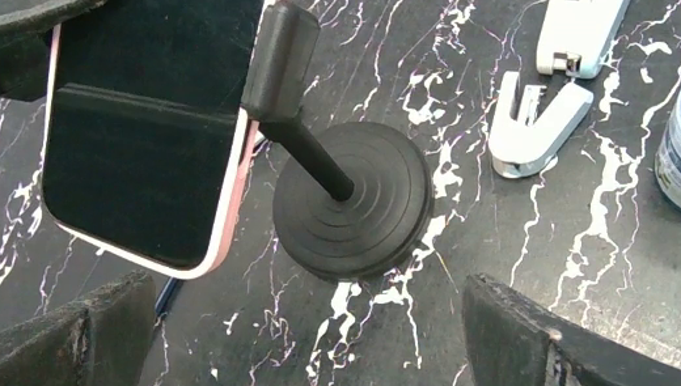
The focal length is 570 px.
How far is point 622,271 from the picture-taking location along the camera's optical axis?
0.319m

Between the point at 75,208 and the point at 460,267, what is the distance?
0.758ft

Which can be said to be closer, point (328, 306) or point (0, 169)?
point (328, 306)

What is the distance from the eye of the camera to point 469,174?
0.371 meters

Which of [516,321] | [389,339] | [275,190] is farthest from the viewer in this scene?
[275,190]

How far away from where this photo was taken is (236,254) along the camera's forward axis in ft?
1.341

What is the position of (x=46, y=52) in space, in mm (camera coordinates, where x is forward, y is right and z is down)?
(216, -111, -53)

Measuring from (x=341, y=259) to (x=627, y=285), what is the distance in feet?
0.545

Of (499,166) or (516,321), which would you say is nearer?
(516,321)

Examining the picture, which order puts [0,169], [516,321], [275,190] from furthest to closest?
[0,169], [275,190], [516,321]

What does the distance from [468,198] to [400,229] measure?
0.050m

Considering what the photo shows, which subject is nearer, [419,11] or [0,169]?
[419,11]

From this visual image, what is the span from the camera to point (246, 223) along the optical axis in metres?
0.415

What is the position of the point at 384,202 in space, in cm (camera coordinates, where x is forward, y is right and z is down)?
(36.4, 2.8, 0.6)

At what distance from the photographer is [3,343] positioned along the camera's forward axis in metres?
0.091

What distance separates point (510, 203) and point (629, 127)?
3.32 inches

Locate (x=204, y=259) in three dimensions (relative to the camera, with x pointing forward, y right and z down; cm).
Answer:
(18.7, -4.5, 2.2)

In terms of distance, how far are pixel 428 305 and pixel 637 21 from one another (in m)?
0.228

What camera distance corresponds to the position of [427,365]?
1.099 ft

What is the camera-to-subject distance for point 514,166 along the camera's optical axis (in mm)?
349

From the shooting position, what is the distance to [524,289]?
33.3cm

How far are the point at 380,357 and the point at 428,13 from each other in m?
0.253

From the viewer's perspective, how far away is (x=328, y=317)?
1.206 ft
